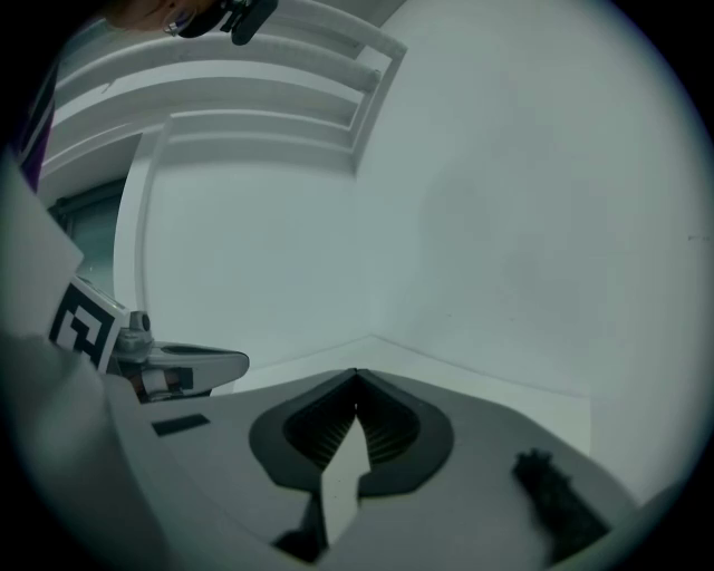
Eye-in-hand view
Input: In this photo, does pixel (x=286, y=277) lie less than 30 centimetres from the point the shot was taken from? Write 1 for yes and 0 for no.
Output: 0
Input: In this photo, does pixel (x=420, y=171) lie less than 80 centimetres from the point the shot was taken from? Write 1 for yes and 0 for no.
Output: 1
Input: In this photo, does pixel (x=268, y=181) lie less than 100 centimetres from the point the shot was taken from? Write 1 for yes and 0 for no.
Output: 1
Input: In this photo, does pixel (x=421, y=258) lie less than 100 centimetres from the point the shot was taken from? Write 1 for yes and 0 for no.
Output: 1
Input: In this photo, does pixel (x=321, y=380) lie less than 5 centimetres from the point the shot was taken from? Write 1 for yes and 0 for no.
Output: 0
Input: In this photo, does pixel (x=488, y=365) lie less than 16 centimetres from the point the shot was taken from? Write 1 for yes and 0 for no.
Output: 0
